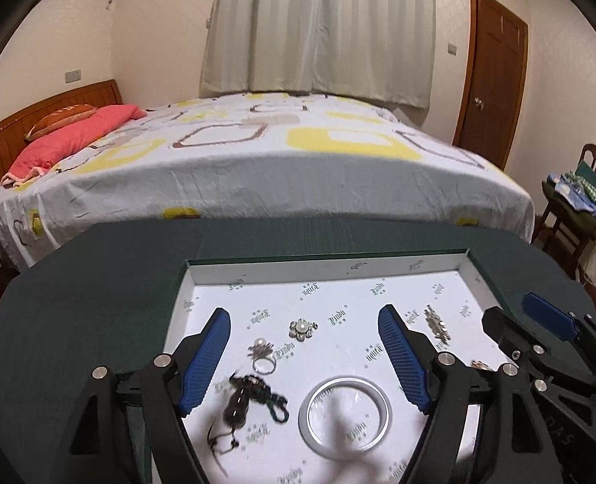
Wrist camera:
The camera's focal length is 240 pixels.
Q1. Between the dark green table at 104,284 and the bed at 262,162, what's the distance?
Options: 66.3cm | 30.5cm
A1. 30.5cm

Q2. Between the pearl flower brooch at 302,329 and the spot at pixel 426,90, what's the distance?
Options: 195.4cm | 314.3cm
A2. 195.4cm

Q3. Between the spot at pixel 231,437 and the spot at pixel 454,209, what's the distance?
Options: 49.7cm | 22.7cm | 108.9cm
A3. 49.7cm

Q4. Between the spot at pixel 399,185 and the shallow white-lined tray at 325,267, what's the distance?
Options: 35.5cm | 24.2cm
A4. 24.2cm

